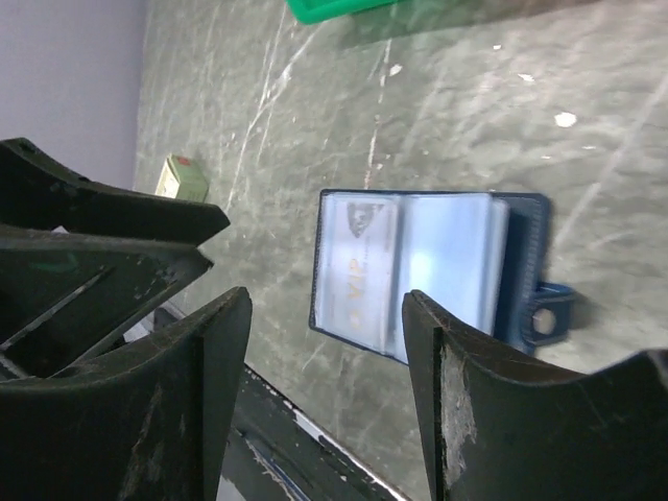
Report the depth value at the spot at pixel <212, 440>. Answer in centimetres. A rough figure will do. 11cm
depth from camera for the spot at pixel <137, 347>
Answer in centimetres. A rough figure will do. 9cm
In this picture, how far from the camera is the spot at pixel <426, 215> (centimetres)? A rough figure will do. 23cm
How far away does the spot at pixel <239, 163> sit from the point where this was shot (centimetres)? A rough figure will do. 40cm
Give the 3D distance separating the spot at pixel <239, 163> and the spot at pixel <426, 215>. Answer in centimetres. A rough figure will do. 23cm
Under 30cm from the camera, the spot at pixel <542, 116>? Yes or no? yes
